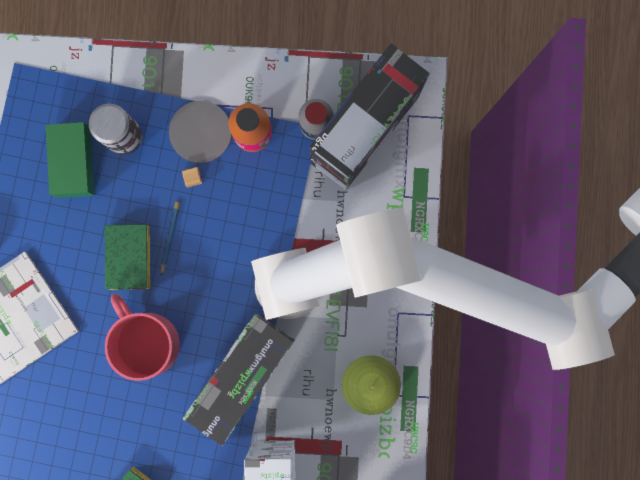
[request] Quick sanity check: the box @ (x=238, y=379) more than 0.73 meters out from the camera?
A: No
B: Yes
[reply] B
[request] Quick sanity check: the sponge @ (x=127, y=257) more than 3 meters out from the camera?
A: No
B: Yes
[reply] A
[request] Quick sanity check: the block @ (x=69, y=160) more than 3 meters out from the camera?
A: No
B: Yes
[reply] A
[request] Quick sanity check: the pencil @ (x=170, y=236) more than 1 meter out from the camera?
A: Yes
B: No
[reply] A
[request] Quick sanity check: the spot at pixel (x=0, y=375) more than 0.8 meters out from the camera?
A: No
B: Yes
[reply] B
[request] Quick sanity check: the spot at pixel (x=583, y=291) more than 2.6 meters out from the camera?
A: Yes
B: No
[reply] B
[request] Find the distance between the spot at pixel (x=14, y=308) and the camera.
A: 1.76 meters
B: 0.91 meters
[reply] A
